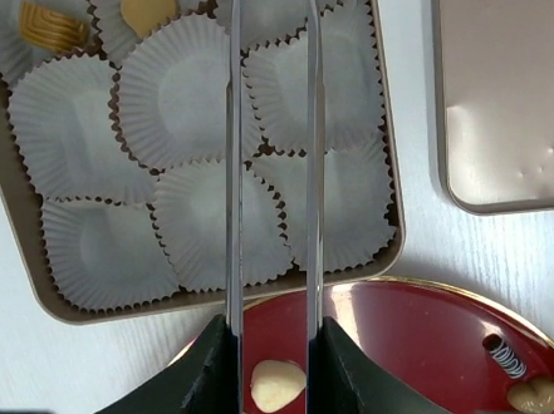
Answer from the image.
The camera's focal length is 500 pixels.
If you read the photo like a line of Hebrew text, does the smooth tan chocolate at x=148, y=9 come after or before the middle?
after
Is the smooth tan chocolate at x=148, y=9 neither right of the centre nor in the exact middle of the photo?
yes
